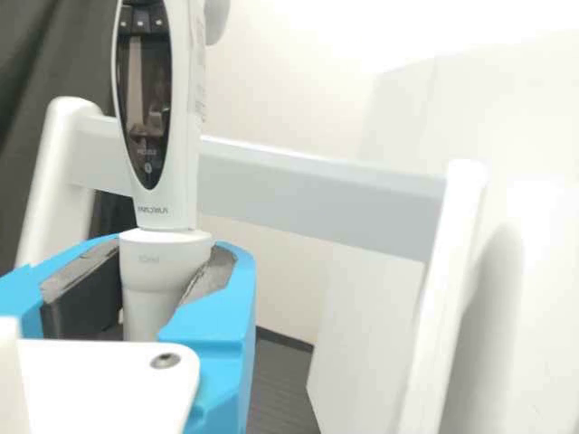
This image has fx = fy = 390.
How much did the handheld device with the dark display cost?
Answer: Can't tell from the photo.
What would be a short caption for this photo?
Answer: Electronic pipette held in a blue gripper
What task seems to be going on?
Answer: Gripping and handling an electronic pipette
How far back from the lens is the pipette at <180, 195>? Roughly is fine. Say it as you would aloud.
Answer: Twelve centimetres
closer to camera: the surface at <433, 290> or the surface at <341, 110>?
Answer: The surface at <433, 290>
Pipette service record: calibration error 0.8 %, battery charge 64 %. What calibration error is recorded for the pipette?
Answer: The pipette's recorded calibration error is 0.8 %.
